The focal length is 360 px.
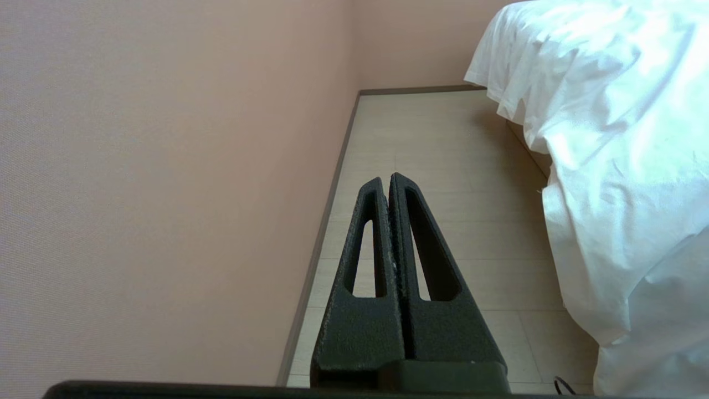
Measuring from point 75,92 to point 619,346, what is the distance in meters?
0.759

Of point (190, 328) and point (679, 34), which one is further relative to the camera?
point (679, 34)

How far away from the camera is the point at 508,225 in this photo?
1266 millimetres

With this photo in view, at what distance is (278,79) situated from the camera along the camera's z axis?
0.844 metres

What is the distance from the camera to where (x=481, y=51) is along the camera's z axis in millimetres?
1852

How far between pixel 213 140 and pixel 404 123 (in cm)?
173.6

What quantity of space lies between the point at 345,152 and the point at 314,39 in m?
0.720

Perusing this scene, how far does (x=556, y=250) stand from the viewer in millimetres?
537

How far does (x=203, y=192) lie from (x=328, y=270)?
662 millimetres

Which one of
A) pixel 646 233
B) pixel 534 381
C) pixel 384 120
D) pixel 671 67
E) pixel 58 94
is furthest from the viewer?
pixel 384 120

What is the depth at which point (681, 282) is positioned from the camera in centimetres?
45.2

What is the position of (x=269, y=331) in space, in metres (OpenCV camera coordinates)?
(-0.185, 0.266, 0.756)

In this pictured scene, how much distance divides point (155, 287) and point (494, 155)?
5.327 ft

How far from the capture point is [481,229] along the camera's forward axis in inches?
49.26

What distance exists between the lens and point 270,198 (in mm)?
772

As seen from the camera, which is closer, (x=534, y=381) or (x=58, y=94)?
(x=58, y=94)

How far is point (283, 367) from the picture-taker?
823 mm

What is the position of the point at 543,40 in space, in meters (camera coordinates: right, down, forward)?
(0.536, -0.474, 1.040)

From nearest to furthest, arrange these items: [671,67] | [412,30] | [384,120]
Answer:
[671,67] → [384,120] → [412,30]

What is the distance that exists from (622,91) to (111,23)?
733 millimetres

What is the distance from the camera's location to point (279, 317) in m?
0.821

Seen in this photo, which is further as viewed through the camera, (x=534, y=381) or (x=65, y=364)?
(x=534, y=381)

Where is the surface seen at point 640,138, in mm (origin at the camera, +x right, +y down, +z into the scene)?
(386, -90, 491)
